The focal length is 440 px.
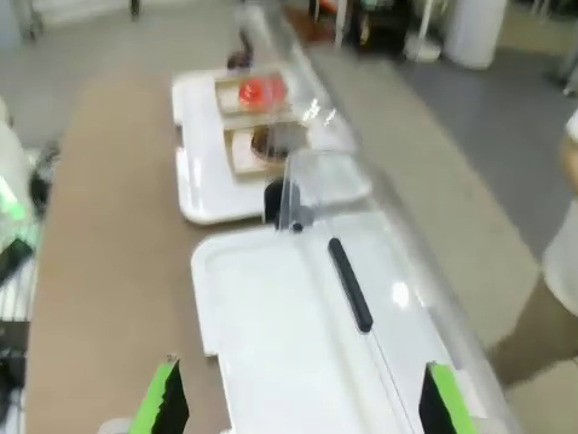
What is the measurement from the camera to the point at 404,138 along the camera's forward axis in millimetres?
2307

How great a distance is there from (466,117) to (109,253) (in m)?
2.402

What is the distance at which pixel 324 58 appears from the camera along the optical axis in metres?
2.937

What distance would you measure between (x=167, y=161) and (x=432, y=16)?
9.907ft

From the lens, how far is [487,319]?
1.555 metres

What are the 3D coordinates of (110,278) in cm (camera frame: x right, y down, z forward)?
(-26.0, 8.7, 59.9)

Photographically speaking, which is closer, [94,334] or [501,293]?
[94,334]

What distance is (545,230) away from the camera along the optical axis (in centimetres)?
187.4

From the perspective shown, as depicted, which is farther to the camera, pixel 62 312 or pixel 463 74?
pixel 463 74

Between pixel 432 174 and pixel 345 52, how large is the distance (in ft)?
4.544

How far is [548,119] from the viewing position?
260.2cm

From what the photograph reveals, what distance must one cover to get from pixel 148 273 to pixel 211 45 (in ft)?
9.343

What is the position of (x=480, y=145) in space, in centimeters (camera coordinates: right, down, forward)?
(108.3, -41.9, 231.0)

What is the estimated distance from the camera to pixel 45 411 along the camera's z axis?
0.452m

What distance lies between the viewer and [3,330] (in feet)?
2.181

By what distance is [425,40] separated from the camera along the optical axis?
306.7 cm

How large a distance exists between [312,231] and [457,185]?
1636 millimetres

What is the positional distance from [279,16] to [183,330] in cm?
64.5

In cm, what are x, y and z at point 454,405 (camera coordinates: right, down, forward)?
(4.5, 5.1, 10.6)

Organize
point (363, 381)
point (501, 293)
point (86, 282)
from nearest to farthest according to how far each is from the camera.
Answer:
point (363, 381) < point (86, 282) < point (501, 293)

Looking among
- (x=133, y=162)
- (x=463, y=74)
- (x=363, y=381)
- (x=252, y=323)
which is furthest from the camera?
(x=463, y=74)

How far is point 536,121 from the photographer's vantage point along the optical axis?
2.555m

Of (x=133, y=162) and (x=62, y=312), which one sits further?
(x=133, y=162)
